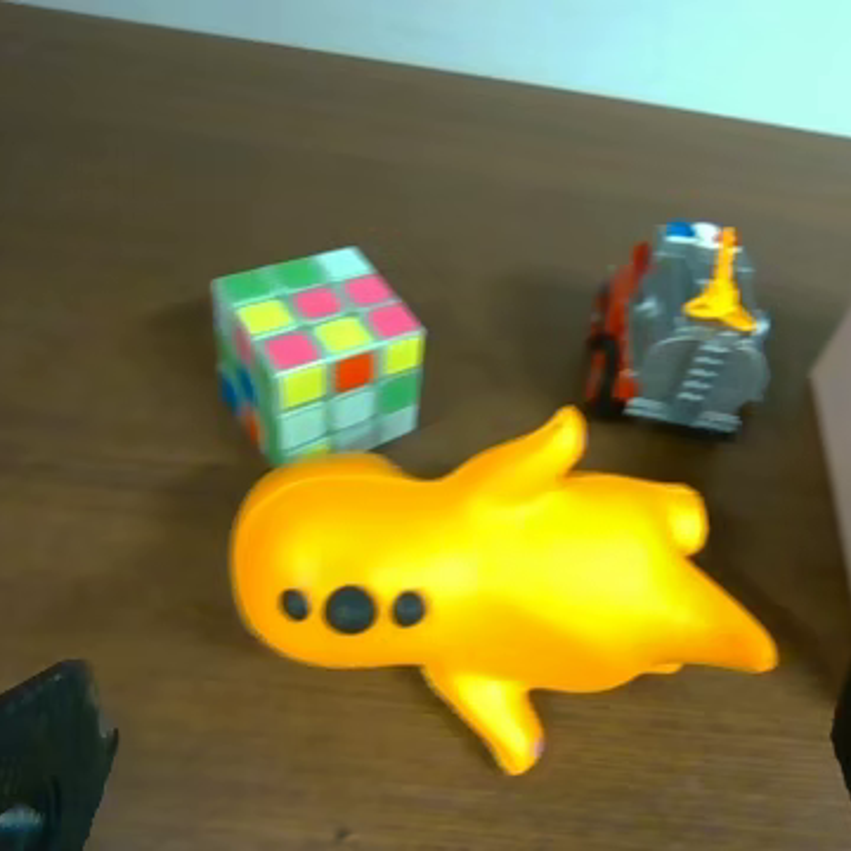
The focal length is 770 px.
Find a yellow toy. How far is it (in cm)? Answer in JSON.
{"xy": [502, 575], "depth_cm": 20.6}
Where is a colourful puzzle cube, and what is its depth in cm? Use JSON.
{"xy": [317, 329], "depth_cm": 26.2}
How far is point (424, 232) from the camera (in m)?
0.415
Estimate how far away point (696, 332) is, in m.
0.275
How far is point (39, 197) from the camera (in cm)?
38.5
